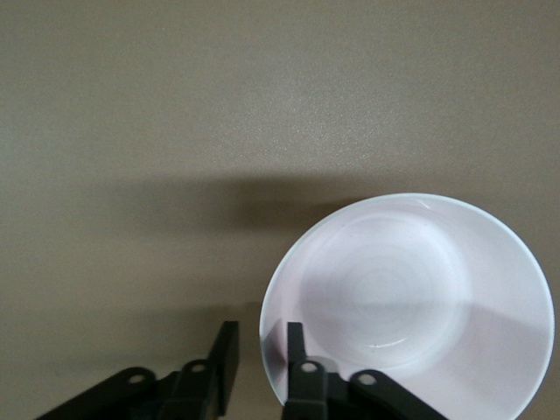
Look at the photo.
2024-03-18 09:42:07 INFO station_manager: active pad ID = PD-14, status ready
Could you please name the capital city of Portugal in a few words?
Lisbon
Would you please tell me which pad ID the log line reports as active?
The active pad ID is PD-14.
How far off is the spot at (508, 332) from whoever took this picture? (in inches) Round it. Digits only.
6
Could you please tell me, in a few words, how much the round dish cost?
Can't tell from the photo
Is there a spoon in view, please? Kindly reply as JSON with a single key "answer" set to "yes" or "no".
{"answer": "no"}
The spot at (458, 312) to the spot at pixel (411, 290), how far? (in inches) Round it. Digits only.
1
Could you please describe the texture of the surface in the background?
The surface is a dull beige-brown with a fine, speckled grain.
